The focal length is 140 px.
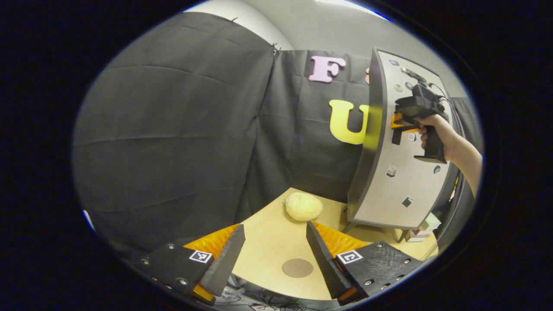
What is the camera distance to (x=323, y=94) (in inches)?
25.37

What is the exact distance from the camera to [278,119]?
2.451 feet

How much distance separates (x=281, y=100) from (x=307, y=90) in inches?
6.43

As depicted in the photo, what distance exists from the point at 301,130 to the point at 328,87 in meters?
0.32

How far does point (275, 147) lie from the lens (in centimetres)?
76.6

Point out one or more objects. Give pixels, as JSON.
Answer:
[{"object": "bench", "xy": [268, 242]}, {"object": "door", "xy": [397, 172]}, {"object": "coaster", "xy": [297, 268]}]

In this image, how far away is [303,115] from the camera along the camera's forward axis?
69.6cm

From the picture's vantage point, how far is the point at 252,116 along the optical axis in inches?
32.15

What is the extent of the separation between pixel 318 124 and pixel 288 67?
1.582ft

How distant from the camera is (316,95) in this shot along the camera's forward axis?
2.163 ft

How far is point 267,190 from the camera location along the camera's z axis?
0.80m

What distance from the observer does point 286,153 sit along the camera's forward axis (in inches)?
29.20

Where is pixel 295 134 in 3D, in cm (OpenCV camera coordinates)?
(10.2, -13.7, 71.9)

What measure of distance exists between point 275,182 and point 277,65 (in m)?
0.86

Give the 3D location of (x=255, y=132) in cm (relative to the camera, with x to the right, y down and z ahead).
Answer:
(-12.7, -16.8, 81.8)
